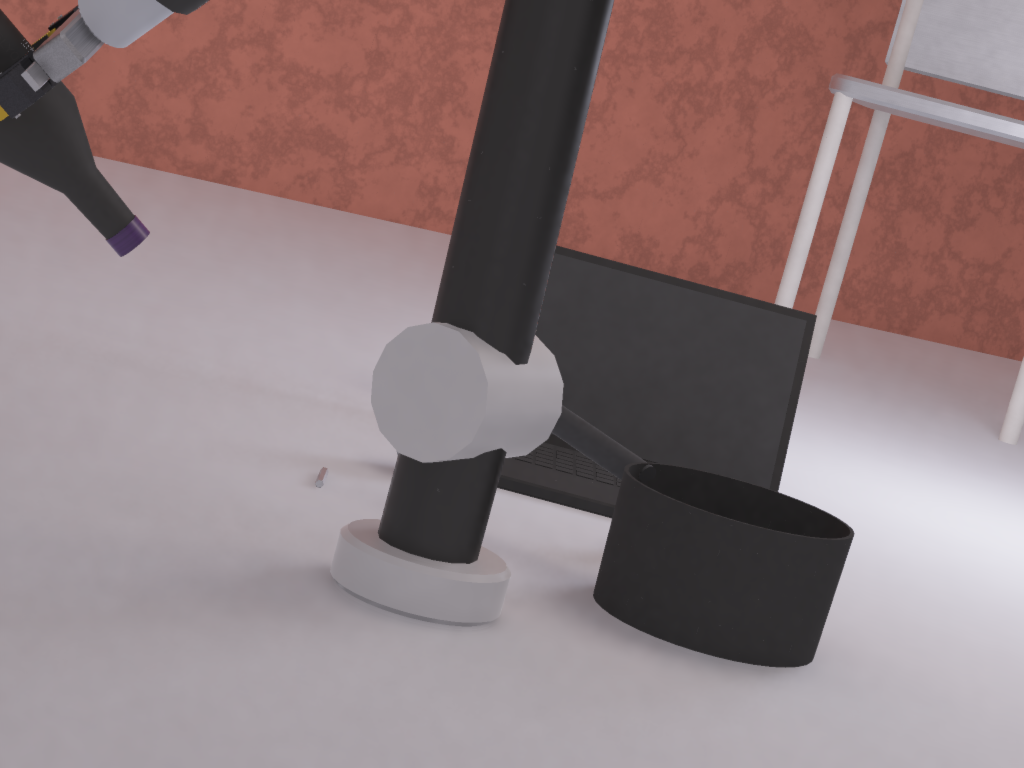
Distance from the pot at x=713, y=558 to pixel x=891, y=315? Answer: roughly 10.5 ft
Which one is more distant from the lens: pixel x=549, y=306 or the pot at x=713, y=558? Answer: pixel x=549, y=306
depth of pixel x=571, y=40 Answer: roughly 4.3 ft
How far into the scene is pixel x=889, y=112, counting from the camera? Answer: roughly 11.3 ft
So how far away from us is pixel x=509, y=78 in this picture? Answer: roughly 4.3 ft
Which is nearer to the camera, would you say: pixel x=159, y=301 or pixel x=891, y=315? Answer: pixel x=159, y=301
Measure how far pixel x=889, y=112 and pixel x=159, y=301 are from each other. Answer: roughly 5.1 ft
